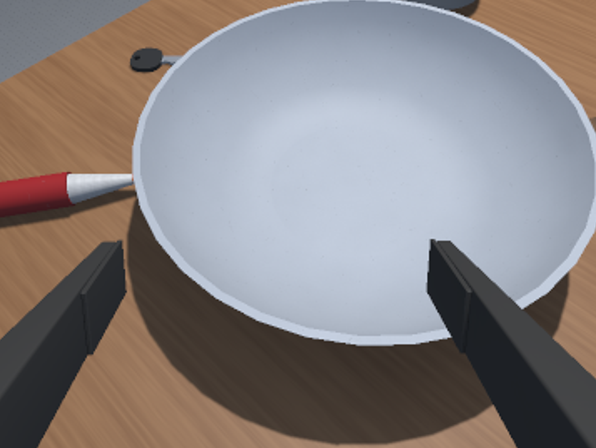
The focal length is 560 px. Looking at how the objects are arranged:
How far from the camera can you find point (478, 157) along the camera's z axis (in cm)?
26.2

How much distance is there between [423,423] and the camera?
0.206 metres

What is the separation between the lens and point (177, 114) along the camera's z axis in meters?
0.252

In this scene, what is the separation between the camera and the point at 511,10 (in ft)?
1.122

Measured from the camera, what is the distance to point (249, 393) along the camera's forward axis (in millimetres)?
212

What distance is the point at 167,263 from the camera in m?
0.244

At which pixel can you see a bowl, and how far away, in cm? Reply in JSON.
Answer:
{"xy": [364, 166], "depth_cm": 26.8}

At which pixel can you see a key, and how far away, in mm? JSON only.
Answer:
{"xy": [151, 59], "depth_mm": 318}

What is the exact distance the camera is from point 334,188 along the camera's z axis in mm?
260

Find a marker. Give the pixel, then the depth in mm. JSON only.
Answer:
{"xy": [19, 196], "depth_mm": 247}
